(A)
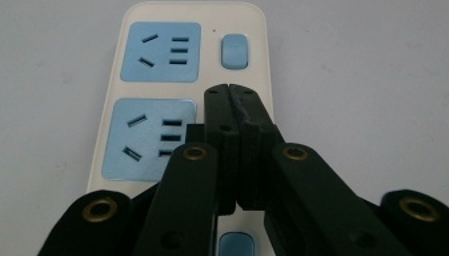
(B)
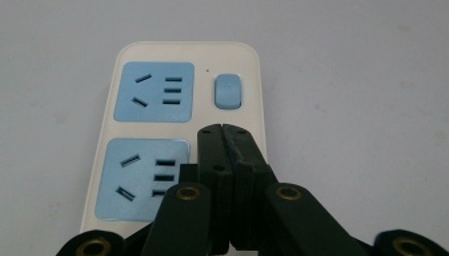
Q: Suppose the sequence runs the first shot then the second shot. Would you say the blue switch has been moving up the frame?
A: No.
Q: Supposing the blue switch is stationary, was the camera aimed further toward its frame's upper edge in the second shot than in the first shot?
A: Yes.
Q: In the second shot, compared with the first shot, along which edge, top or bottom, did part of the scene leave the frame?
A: Bottom.
